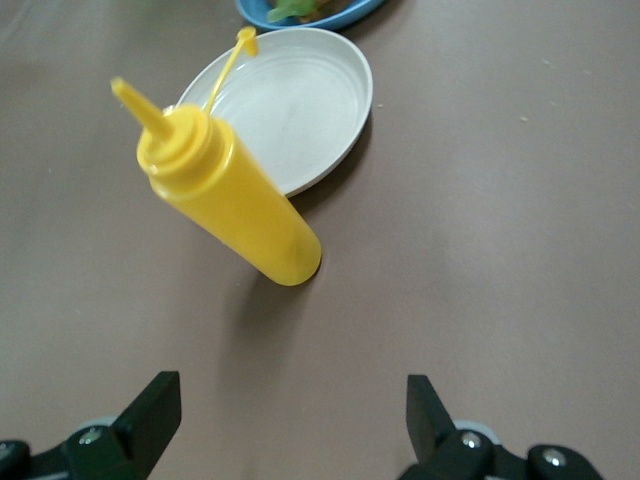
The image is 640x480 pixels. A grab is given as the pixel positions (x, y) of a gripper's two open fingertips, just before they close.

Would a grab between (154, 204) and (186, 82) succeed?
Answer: Yes

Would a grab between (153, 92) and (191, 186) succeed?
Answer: Yes

